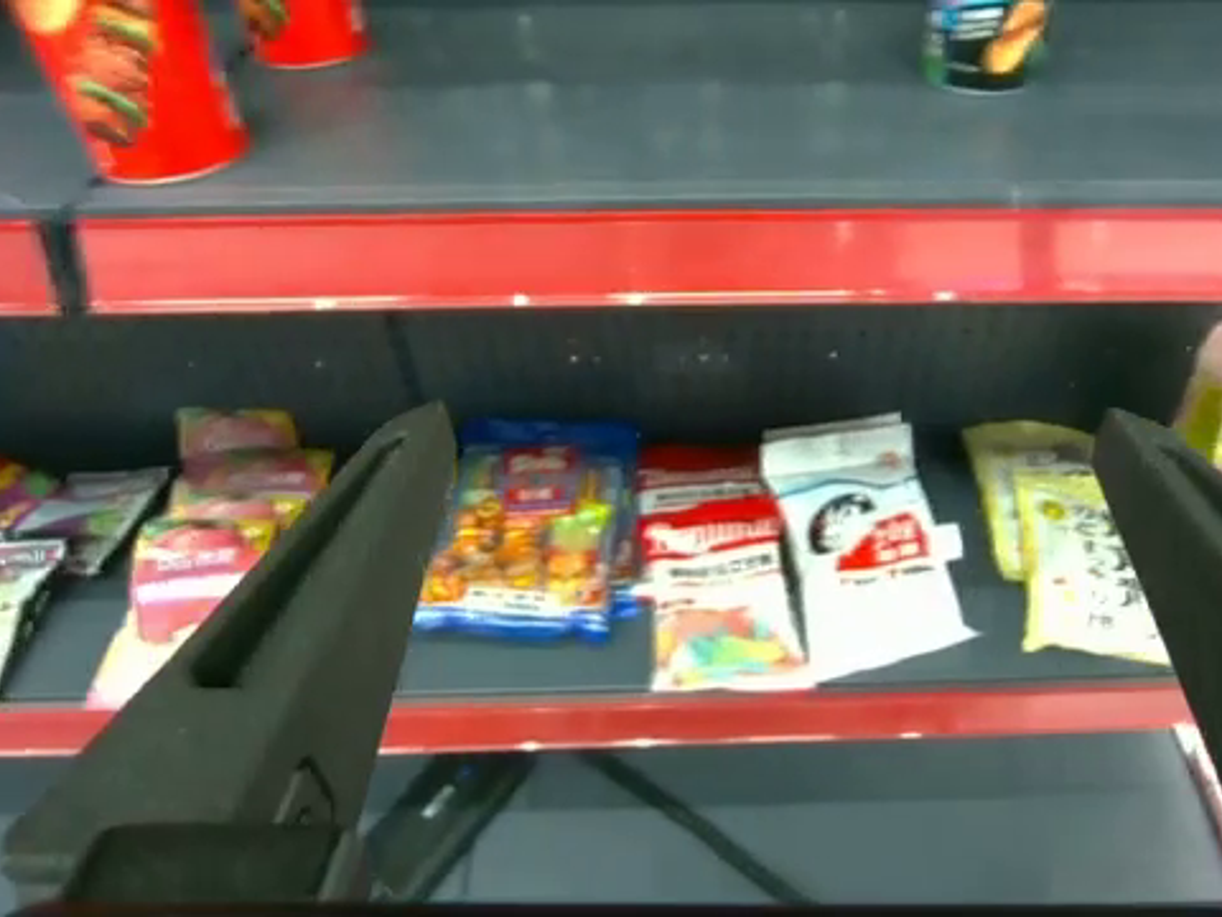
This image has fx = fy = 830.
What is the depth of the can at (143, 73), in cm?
34.6
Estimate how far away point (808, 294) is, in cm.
36.9
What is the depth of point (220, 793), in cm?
6.7
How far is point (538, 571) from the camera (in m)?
0.690
